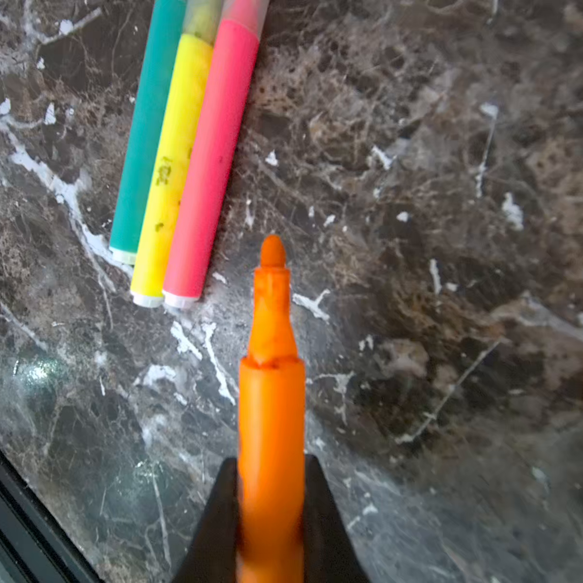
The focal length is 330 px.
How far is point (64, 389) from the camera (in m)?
0.180
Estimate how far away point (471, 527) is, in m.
0.106
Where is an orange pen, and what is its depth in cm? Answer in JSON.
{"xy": [269, 551], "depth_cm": 7.1}
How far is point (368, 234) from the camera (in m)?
0.112
